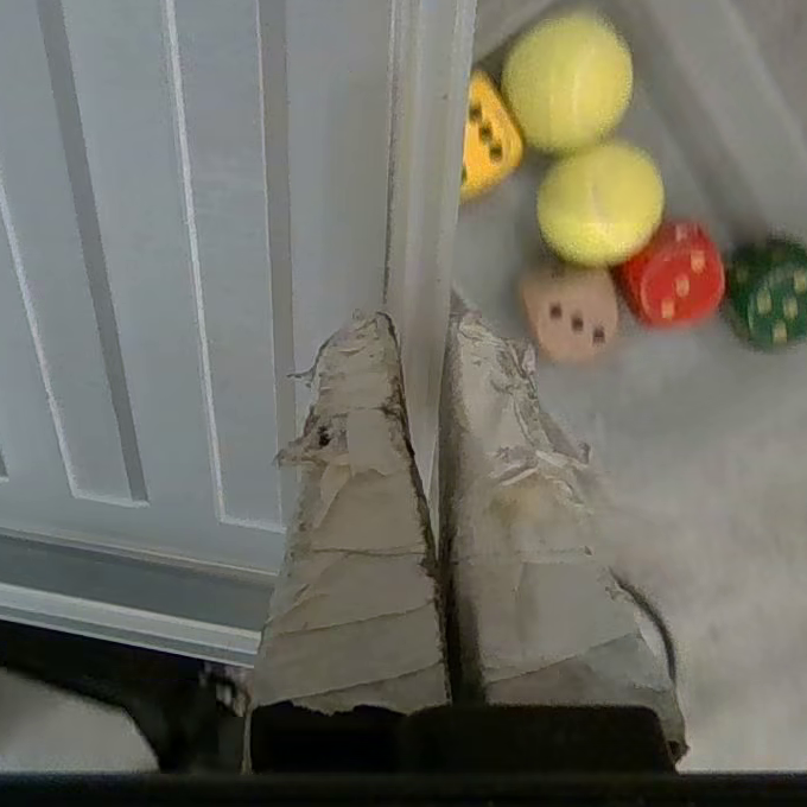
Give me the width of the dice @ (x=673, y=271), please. roughly 5.5 cm
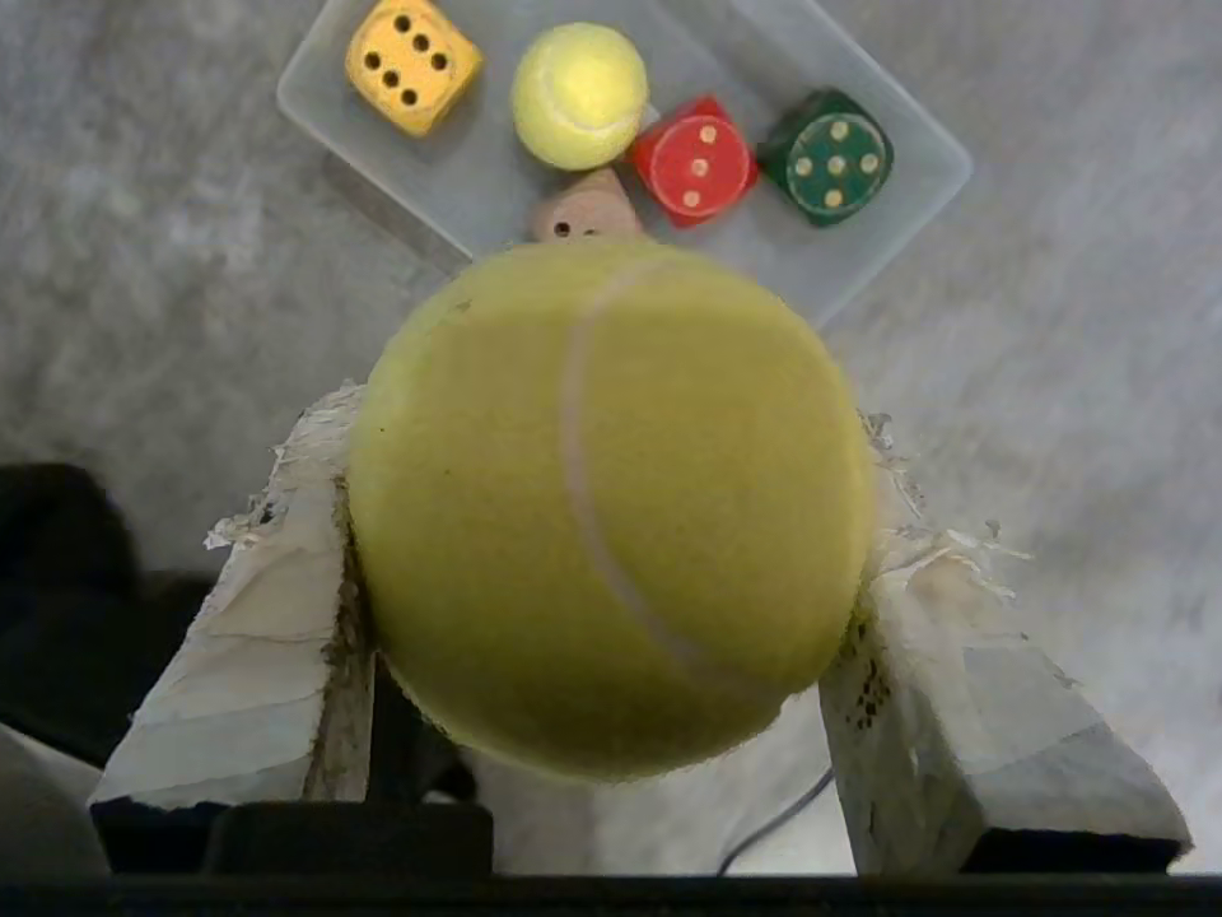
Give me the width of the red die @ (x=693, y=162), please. roughly 4.7 cm
